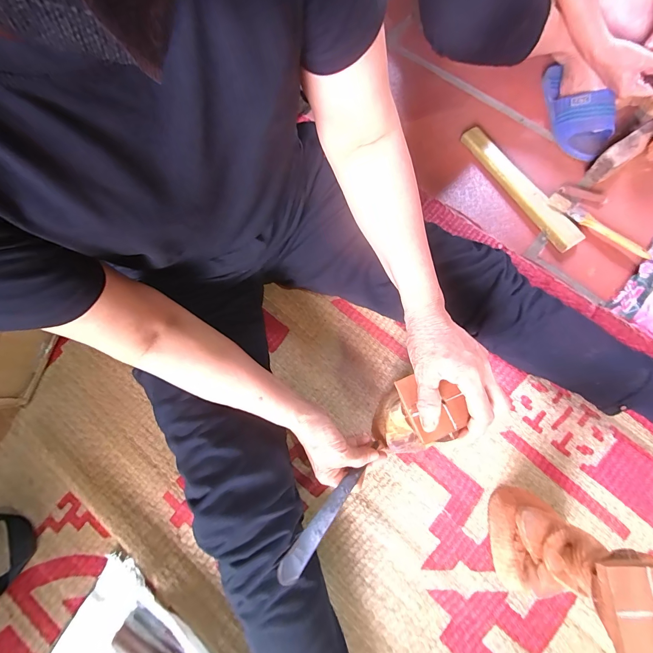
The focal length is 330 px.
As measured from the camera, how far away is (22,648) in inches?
16.20

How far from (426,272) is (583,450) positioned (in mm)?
367

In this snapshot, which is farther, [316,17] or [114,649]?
[114,649]

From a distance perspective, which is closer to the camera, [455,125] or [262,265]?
[262,265]

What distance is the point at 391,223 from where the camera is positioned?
34.2cm

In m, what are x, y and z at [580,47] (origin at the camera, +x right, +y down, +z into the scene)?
(0.425, -0.467, 0.544)

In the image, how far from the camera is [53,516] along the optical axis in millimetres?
460

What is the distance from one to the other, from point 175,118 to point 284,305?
35.9 centimetres

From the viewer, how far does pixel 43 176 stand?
0.544 ft

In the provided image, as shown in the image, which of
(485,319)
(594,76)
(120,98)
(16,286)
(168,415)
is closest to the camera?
(120,98)

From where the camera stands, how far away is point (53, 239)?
0.659 feet

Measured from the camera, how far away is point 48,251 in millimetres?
205

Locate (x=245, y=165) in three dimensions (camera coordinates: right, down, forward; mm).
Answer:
(-65, -129, 261)

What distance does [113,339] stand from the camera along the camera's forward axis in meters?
0.293

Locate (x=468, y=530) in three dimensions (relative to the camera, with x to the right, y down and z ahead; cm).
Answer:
(19.4, 28.1, 44.6)

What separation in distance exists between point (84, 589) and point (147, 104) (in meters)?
0.577

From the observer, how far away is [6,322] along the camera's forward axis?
229 mm

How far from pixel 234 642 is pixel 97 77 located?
0.568 meters

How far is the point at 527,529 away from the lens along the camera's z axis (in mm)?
402

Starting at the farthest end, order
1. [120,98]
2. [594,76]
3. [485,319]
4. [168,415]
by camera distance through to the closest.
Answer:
[594,76], [485,319], [168,415], [120,98]

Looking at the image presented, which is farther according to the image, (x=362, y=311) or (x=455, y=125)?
(x=455, y=125)

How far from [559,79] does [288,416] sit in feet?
2.605

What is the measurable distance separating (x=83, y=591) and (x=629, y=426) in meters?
0.788
